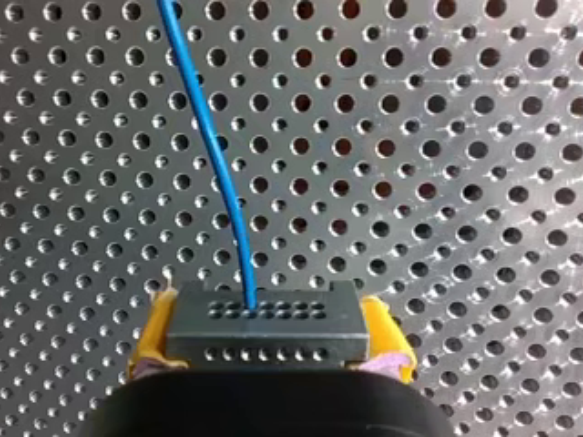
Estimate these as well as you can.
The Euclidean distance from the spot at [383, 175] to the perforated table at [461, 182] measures 0.036 meters.
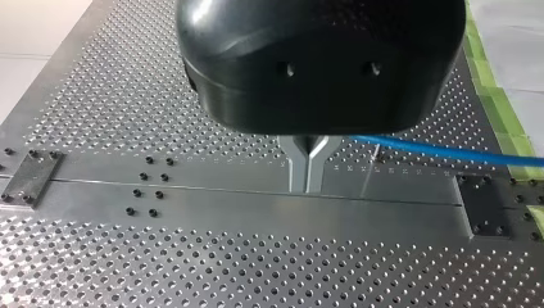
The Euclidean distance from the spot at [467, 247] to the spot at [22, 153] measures 0.638 meters.
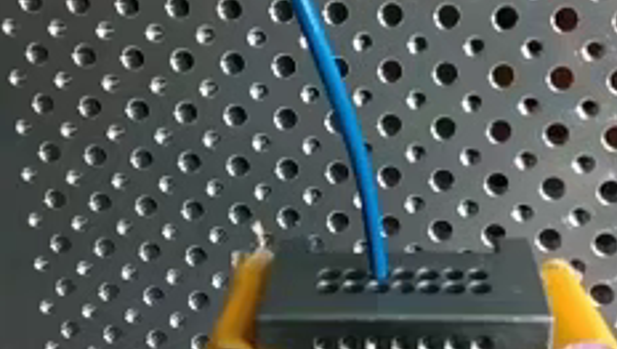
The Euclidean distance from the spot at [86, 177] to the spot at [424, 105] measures 0.143 meters.
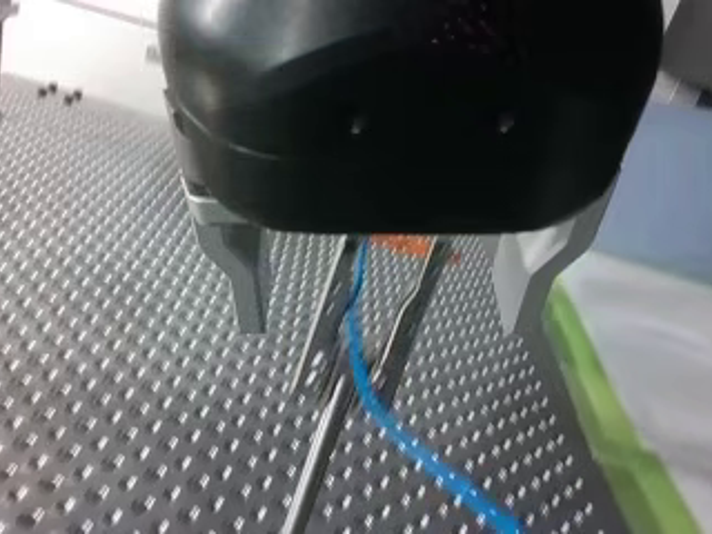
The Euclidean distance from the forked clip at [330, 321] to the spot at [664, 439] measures 0.367 meters.
